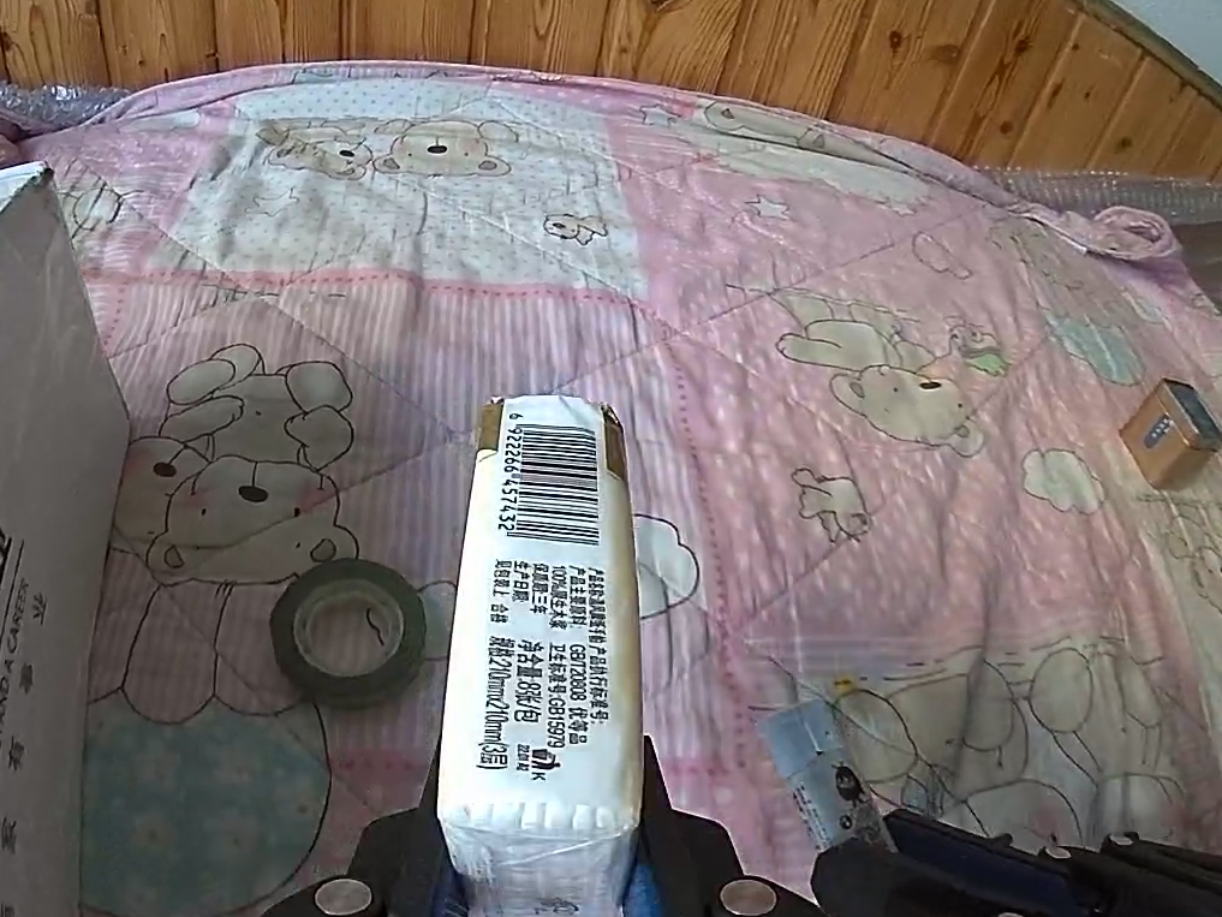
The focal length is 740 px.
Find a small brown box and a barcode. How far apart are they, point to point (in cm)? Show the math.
Small brown box: at (1154, 436), depth ≈ 32.9 cm
Barcode: at (553, 469), depth ≈ 11.1 cm
Difference across the image ≈ 37.4 cm
Depth difference = 32.9 − 11.1 = 21.8 cm
Straight-line distance = √(difference across the image² + depth difference²) = √(37.4² + 21.8²) = 43.3 cm
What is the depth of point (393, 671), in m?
0.218
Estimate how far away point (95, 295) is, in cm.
29.4
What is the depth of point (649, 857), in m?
0.086
